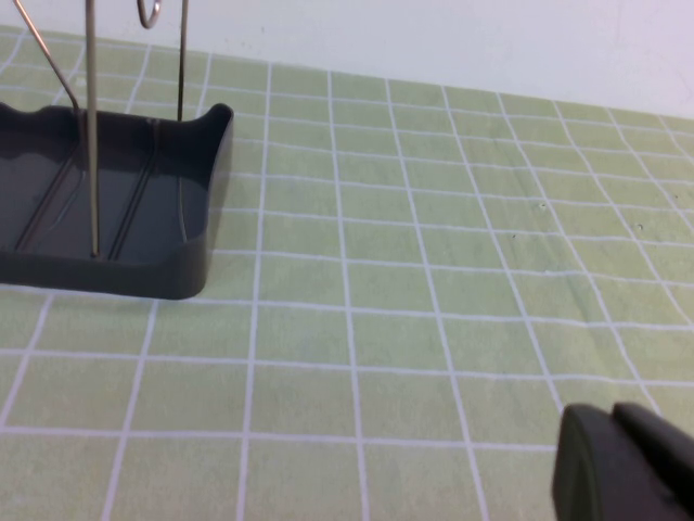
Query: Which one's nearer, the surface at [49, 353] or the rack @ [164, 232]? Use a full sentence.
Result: Between the surface at [49, 353] and the rack @ [164, 232], the one that comes first in depth is the surface at [49, 353].
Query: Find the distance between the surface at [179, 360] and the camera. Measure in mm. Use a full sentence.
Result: The surface at [179, 360] has a depth from the camera of 317 mm.
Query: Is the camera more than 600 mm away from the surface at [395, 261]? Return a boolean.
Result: False
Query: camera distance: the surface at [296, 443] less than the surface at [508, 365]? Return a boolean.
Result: True
